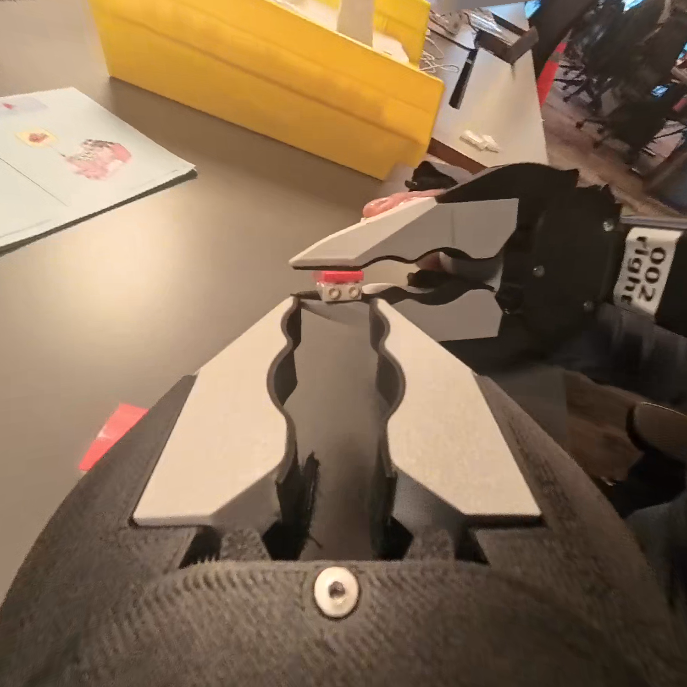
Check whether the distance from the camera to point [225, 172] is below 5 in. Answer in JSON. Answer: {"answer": false}
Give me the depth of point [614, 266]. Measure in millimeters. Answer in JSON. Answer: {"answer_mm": 185}
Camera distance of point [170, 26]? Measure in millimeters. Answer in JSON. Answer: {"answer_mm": 278}
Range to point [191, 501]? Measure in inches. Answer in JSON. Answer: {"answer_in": 2.6}
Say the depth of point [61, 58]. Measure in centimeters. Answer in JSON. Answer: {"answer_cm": 30.8}
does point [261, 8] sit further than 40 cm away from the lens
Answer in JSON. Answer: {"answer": false}
